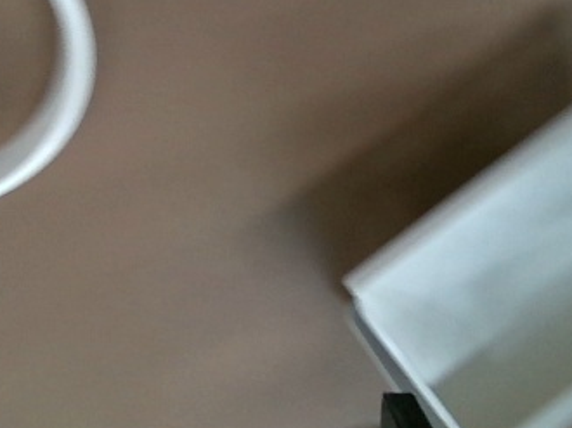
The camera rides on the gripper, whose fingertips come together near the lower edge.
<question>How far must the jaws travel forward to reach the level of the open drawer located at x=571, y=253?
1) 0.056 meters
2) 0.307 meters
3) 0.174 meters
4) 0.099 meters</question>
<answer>2</answer>
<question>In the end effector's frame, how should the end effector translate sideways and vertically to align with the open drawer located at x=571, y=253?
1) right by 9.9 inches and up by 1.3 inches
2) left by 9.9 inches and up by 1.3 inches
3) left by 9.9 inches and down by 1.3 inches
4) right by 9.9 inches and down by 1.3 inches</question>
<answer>4</answer>
